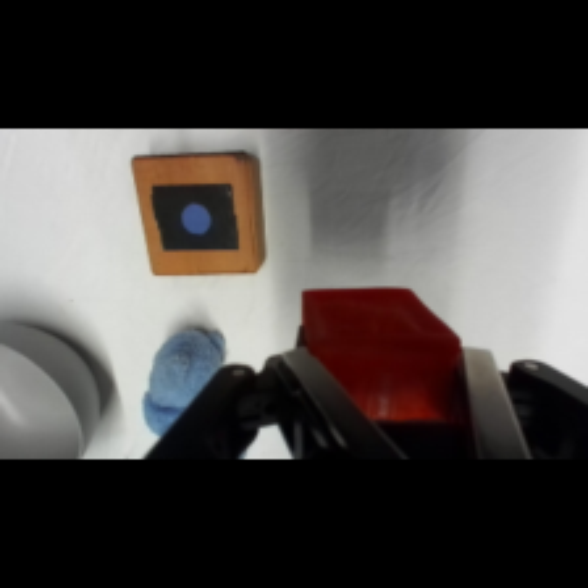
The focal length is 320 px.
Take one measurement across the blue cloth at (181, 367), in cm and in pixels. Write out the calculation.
True size: about 9.5 cm
Edge pixels: (145, 411), (214, 329)
Size in the image = sqrt((214 - 145)^2 + (411 - 329)^2) = 107 px
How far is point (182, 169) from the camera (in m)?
0.227
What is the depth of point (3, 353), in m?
0.321
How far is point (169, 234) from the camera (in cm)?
24.2
